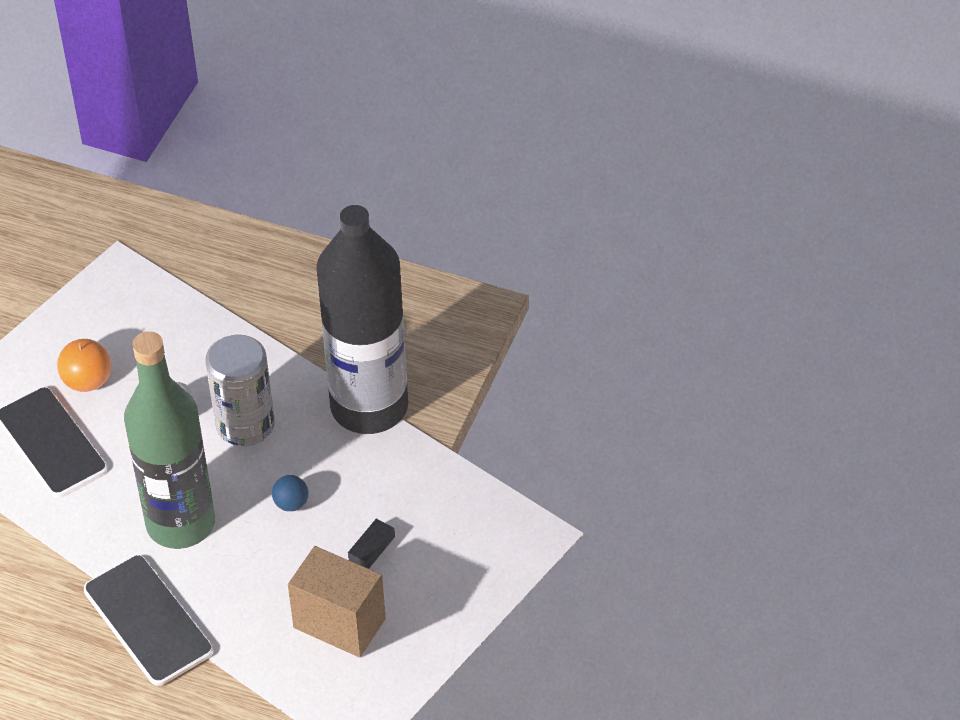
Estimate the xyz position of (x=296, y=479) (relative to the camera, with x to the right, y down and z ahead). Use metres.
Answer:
(-0.198, 0.129, 2.726)

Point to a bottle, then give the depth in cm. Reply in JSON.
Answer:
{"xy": [167, 452], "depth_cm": 258.5}

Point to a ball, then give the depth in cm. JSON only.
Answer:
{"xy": [290, 493], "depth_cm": 271.6}

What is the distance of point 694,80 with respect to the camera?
422.7 centimetres

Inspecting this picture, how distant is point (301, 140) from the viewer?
415.2 cm

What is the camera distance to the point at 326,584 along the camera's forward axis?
2.584 meters

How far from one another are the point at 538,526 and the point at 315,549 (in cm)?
26.1

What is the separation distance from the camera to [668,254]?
3.982 metres

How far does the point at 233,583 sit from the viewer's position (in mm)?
2687

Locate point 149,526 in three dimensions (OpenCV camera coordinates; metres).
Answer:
(-0.354, 0.178, 2.707)

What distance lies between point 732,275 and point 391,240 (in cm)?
54.1

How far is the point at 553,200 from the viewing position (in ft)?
13.317

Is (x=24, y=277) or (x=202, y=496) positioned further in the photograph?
(x=24, y=277)

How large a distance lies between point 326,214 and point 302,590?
1.541 meters

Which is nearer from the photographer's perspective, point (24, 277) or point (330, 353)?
point (330, 353)

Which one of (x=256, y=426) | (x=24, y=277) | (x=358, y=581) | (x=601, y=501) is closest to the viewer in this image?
(x=358, y=581)

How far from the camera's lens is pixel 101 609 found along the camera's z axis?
2659mm

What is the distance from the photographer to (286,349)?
2890 millimetres

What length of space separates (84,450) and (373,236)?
1.422 ft
